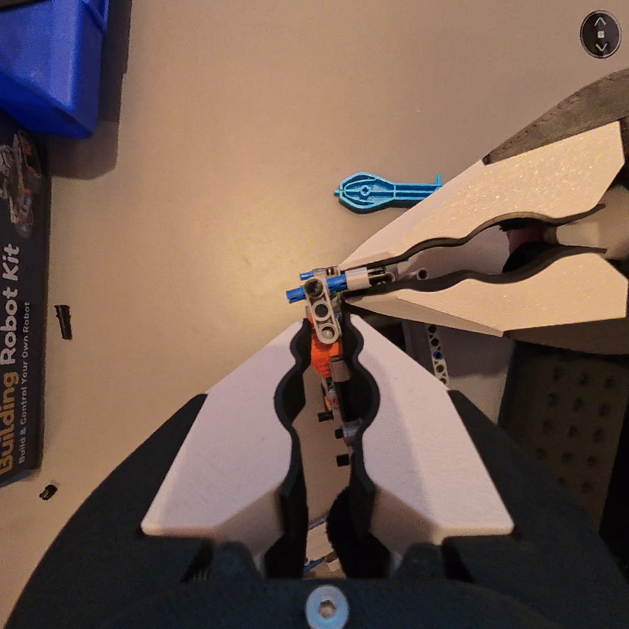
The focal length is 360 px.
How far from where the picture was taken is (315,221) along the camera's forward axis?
28.4 centimetres

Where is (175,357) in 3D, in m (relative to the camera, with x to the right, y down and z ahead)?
(-0.102, 0.035, 0.272)

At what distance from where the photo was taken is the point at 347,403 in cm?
13.6

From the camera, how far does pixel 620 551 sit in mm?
279

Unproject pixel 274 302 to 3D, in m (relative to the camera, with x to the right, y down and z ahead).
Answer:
(-0.029, -0.006, 0.279)

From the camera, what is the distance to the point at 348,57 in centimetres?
29.2

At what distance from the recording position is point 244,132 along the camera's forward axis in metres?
0.28

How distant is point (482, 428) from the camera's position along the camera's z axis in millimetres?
78

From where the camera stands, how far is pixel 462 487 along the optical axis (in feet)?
0.21

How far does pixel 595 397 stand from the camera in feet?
0.89

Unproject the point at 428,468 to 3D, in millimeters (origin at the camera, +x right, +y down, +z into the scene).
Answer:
(23, 32, 69)

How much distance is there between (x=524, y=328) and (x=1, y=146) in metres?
0.29

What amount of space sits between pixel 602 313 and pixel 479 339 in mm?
167

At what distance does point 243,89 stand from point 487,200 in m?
0.22

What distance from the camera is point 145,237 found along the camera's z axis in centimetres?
27.5

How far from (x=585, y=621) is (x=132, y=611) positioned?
0.06 m
